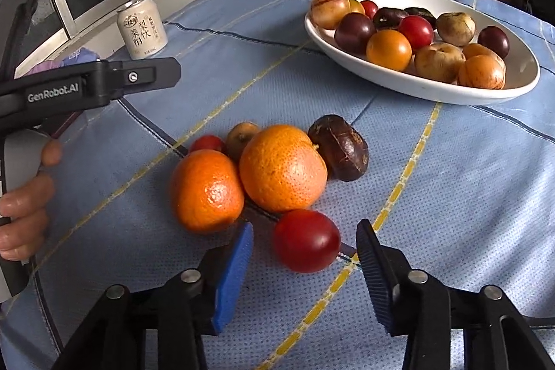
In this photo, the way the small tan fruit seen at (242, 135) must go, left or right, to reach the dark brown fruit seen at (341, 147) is right.
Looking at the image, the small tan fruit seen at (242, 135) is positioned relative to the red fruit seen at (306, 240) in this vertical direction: up.
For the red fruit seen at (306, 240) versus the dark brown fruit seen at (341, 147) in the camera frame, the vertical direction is down.
